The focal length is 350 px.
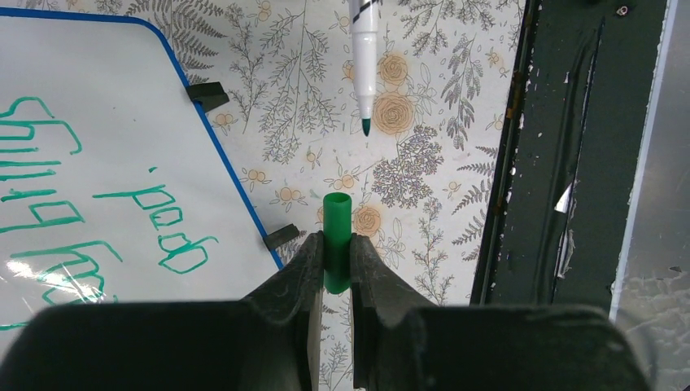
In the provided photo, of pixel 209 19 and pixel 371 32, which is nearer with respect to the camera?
pixel 371 32

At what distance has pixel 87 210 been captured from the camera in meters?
0.225

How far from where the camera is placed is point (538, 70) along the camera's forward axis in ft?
1.097

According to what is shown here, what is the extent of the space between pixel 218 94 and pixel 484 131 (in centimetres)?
25.0

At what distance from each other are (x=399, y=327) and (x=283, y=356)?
0.022 meters

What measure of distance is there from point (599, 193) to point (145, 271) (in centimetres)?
40.2

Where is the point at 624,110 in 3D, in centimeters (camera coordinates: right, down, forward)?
(26.9, -8.6, 33.5)

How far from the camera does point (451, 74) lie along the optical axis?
0.335 metres

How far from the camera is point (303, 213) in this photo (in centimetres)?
34.0

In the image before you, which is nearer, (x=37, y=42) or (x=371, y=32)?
(x=371, y=32)

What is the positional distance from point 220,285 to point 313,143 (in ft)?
0.499

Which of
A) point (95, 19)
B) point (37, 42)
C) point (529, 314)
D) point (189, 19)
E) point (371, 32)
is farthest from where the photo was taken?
point (189, 19)

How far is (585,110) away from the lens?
1.103ft

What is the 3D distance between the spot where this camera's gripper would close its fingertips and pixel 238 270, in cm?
16.7

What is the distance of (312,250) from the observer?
4.69 inches

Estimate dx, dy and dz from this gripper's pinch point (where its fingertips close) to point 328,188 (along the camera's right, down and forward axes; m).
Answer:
(-0.016, -0.029, 0.190)

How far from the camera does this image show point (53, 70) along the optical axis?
0.780ft

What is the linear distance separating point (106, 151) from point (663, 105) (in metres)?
0.489

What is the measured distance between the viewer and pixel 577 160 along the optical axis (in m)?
0.338

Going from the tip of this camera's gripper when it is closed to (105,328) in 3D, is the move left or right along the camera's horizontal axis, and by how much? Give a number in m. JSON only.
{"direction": "left", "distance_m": 0.021}

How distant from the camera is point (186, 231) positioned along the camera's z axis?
267 millimetres

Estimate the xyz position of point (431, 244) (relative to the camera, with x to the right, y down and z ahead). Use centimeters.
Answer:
(8.3, 4.5, 34.3)

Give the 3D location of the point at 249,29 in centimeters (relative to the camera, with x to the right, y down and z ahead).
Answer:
(-9.3, -16.1, 33.0)

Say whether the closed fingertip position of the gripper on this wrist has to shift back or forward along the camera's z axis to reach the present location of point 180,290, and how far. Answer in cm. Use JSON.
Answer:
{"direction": "forward", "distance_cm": 10.0}

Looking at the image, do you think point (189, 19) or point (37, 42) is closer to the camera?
point (37, 42)

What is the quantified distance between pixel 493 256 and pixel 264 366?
333 mm

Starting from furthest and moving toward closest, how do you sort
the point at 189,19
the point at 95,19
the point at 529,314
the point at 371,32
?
the point at 189,19, the point at 95,19, the point at 371,32, the point at 529,314
